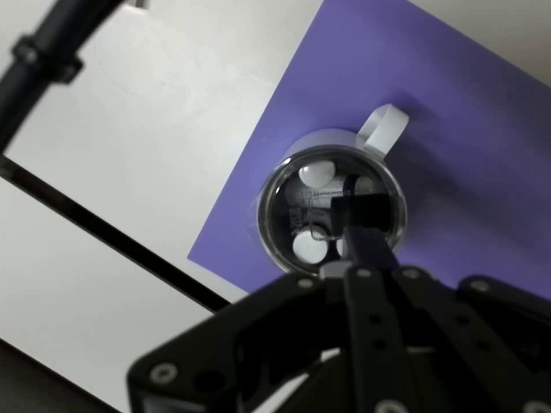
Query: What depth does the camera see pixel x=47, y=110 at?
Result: 35 centimetres
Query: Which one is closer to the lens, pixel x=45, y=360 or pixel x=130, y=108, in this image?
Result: Pixel x=130, y=108
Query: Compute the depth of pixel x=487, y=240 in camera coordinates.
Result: 33 centimetres
